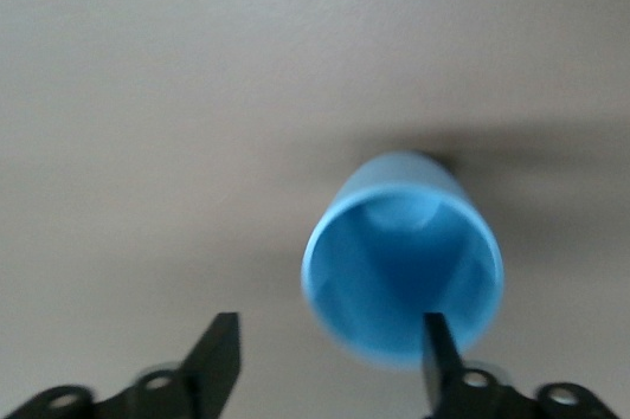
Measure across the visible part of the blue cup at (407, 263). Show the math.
True size: about 8.0 cm
Edges: (334, 337), (470, 201)
Size in pixels = sqrt((470 - 334)^2 + (337 - 201)^2) = 192 px
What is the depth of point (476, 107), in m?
0.251
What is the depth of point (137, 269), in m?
0.296
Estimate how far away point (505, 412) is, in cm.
10.6
